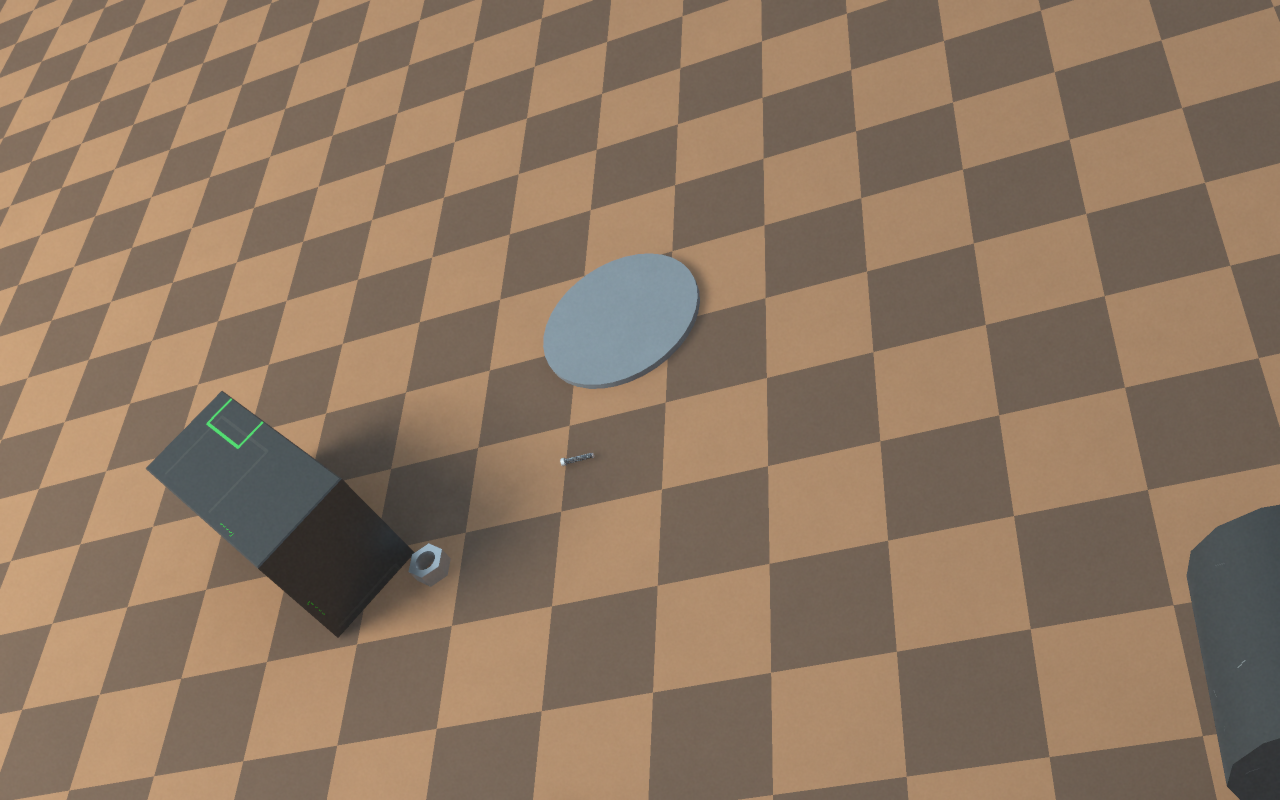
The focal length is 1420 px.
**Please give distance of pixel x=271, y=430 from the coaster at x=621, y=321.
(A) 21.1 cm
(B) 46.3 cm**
A

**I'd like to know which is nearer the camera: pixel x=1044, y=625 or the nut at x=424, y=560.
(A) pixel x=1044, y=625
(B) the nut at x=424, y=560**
A

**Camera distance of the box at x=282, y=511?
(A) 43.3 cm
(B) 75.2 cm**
B

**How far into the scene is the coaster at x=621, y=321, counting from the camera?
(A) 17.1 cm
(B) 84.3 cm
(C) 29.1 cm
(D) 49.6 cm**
B

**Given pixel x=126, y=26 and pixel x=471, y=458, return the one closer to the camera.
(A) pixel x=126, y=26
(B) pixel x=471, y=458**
B

